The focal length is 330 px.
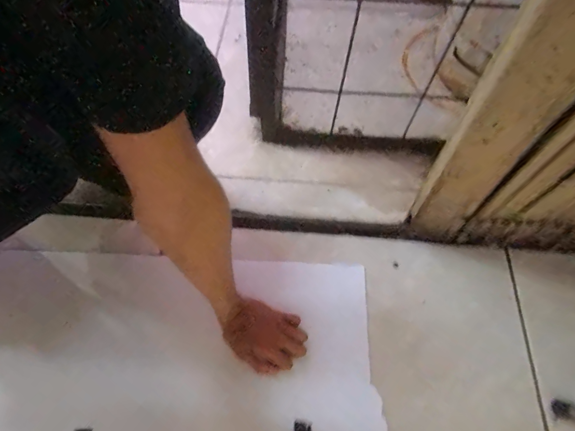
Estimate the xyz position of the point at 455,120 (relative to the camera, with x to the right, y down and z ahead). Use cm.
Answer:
(36.4, -20.4, 75.2)

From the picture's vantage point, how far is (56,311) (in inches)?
20.47

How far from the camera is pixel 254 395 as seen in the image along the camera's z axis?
50.8 cm

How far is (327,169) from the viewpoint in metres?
0.700

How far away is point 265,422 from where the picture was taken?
0.489 m

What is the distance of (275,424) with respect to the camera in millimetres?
487

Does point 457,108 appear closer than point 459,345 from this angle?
No

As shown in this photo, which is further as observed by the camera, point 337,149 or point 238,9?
point 337,149

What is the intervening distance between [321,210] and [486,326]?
0.334m

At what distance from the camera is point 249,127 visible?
2.339ft

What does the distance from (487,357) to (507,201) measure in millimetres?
244

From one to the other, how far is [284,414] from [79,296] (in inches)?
15.12

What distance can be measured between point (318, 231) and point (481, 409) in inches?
14.48

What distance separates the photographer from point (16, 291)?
523 millimetres

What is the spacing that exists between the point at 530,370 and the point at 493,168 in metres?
0.330

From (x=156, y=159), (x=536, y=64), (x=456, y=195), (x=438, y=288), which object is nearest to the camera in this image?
(x=156, y=159)

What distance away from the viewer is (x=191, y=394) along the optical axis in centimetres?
50.1

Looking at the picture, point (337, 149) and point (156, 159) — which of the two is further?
point (337, 149)

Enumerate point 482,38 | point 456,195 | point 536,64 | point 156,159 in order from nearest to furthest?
point 156,159 → point 536,64 → point 456,195 → point 482,38

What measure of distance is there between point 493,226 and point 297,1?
0.769 meters

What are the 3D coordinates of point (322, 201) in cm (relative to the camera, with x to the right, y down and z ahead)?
(6.8, -2.5, 66.1)

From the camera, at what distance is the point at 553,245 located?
564 millimetres

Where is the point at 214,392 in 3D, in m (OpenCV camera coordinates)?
(-0.117, 0.282, 0.507)
